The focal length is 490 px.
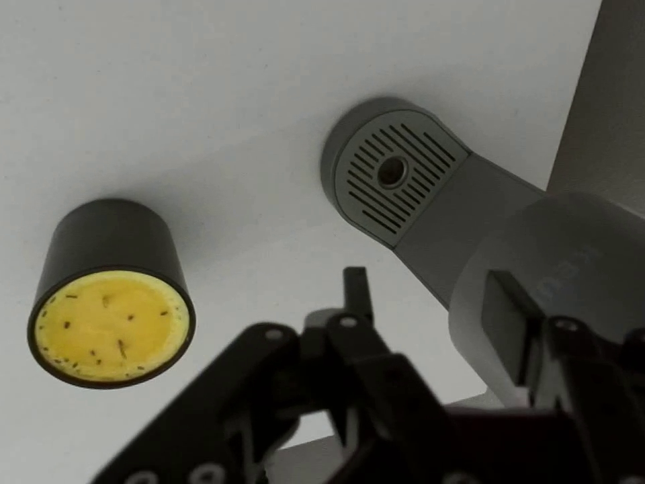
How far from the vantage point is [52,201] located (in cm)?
35.1

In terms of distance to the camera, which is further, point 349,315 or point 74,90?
point 74,90

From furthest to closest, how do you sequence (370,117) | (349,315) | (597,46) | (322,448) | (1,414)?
(322,448)
(597,46)
(1,414)
(370,117)
(349,315)

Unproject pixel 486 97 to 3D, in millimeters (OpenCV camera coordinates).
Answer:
(144, -127, 429)

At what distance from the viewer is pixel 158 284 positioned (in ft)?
0.97

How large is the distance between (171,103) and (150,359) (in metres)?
0.17

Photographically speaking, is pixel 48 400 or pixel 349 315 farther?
pixel 48 400

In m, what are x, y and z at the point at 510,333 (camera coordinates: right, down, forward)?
(0.056, 0.027, 0.144)

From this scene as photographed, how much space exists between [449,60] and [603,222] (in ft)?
0.78

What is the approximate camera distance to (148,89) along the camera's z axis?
1.101 feet

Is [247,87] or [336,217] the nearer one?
[247,87]

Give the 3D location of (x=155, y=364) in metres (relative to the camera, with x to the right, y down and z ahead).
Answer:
(-0.106, 0.078, 0.320)

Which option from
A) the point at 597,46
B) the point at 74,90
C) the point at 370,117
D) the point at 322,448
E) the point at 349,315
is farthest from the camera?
the point at 322,448

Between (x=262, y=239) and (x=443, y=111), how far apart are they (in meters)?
0.19

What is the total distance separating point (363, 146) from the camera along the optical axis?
0.38m

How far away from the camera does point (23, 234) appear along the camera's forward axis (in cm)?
35.5

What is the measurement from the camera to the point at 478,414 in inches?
3.73

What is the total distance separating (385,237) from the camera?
1.411ft

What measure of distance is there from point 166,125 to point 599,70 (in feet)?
2.02

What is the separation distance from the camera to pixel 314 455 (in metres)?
1.04

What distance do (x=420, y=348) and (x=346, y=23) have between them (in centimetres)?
36.1

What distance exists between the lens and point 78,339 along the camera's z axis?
11.74 inches

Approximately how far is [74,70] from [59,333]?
16.2 centimetres
